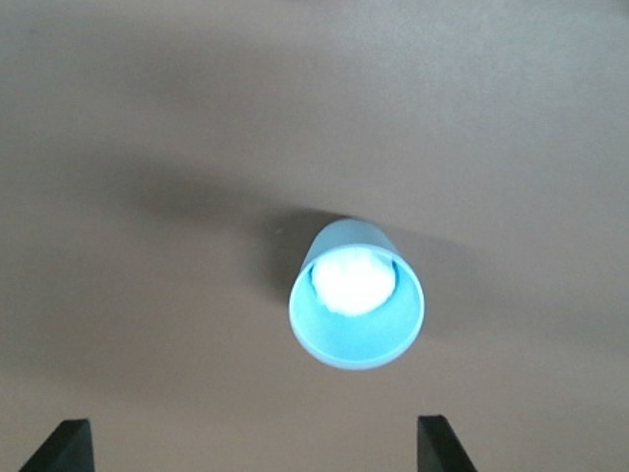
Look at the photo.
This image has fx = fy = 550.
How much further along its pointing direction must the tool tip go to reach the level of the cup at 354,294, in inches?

Approx. 8.2 inches

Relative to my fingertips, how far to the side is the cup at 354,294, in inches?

Right: 2.1 inches

